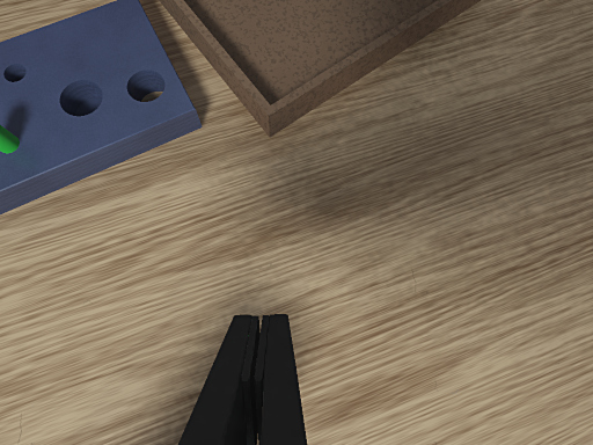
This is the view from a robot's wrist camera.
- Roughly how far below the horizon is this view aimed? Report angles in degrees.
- 74°
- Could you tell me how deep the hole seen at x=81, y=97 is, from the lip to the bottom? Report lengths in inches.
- 0.6 inches
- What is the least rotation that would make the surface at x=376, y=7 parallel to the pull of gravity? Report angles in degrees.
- 90°
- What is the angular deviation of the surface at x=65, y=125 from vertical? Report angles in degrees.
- 90°
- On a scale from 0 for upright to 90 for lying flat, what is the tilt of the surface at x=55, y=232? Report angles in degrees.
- 90°
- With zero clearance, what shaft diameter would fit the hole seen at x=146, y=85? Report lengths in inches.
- 0.8 inches
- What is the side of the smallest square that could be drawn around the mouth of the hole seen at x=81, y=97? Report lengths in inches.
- 0.8 inches
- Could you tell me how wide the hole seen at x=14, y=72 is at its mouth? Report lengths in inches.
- 0.4 inches
